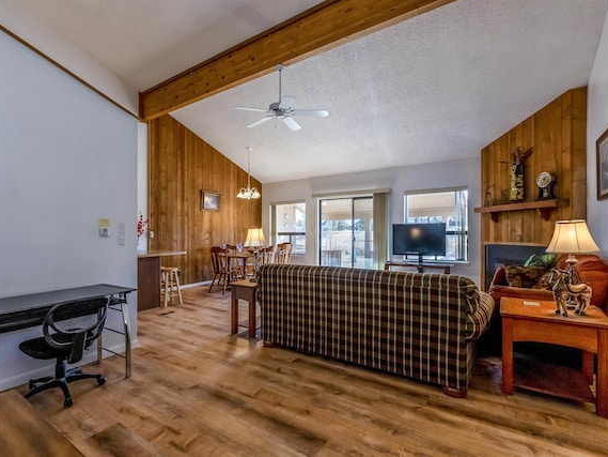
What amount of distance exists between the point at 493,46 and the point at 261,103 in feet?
10.6

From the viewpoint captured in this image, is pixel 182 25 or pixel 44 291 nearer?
pixel 44 291

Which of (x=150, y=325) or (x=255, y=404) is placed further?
(x=150, y=325)

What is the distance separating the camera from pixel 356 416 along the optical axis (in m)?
2.07

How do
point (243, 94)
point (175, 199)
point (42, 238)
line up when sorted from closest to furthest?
point (42, 238)
point (243, 94)
point (175, 199)

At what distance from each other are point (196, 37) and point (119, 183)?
1.66 m

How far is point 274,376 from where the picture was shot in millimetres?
2633

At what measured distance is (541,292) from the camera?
9.24 ft

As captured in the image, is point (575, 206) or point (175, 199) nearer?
point (575, 206)

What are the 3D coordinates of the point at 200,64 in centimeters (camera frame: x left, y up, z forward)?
(114, 180, 351)

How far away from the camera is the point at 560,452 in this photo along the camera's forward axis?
176 cm

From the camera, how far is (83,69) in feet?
9.57

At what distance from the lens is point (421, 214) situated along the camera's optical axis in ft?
22.1

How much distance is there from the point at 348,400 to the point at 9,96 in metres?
3.42

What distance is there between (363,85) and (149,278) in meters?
4.25

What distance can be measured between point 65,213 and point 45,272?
52 cm

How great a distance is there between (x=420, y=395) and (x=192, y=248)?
576 centimetres

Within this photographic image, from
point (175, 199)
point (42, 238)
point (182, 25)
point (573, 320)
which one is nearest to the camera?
point (573, 320)

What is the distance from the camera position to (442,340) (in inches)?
93.2

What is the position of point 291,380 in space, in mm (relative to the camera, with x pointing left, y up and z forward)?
(104, -1211, 2562)

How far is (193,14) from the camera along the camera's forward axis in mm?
2968

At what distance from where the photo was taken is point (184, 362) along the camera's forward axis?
2902 millimetres

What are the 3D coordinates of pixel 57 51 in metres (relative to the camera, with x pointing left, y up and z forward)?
(2.14, 1.53, 2.73)
